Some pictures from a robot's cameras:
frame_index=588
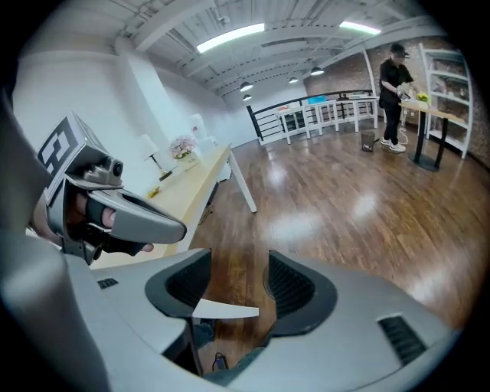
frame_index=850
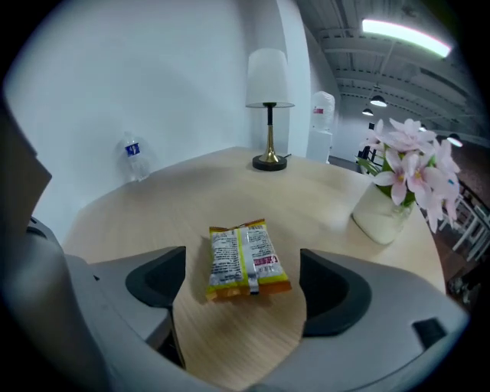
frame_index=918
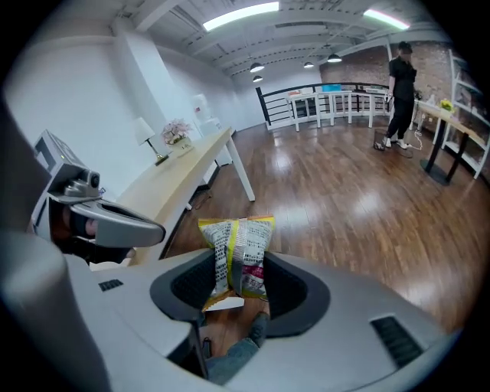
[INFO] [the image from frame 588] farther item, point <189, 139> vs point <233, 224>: point <233, 224>
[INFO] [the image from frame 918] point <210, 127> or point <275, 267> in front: point <275, 267>
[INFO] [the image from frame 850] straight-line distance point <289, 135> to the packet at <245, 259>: 918 mm
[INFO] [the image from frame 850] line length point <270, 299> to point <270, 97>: 416 mm
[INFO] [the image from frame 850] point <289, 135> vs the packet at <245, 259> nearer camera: the packet at <245, 259>
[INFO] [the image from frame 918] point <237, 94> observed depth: 4456 mm
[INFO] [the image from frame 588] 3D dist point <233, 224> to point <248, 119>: 6174 mm
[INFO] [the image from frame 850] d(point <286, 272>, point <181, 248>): 124 mm
